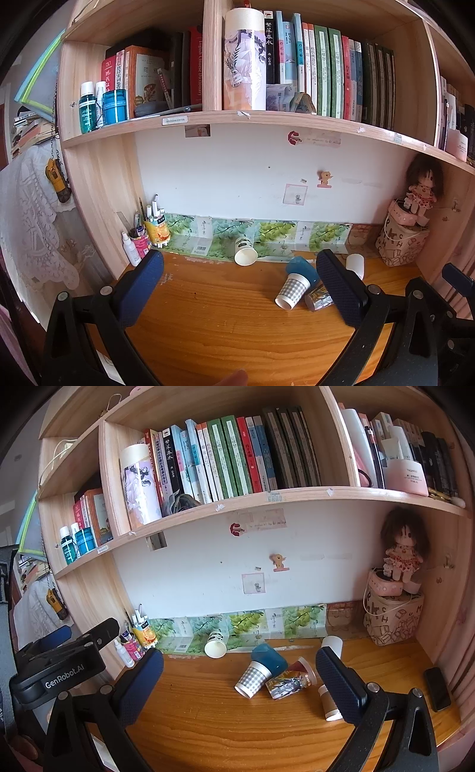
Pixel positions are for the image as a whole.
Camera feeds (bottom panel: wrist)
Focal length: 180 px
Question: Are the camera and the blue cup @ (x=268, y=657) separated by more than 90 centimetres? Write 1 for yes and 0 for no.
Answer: 0

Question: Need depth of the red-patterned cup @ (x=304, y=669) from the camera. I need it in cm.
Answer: 39.9 centimetres.

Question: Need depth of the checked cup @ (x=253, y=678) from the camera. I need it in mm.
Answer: 435 millimetres.

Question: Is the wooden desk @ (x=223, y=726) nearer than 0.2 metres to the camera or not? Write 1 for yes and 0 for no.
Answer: 0

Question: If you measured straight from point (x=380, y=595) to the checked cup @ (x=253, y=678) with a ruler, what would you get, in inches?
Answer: 17.4 inches.

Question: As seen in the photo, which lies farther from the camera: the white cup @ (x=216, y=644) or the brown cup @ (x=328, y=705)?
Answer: The white cup.

